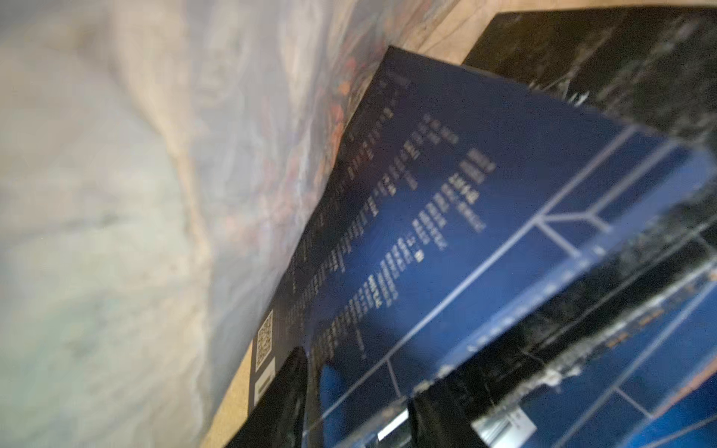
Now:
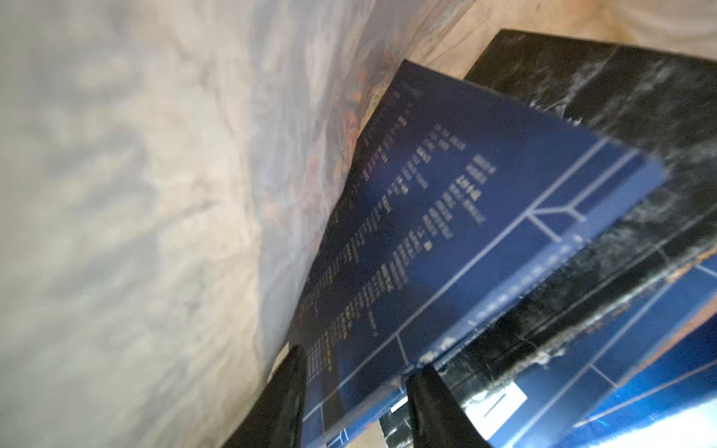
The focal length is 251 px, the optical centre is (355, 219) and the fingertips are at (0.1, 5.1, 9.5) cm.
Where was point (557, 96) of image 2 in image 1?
[559, 72]
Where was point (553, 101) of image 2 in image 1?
[554, 78]
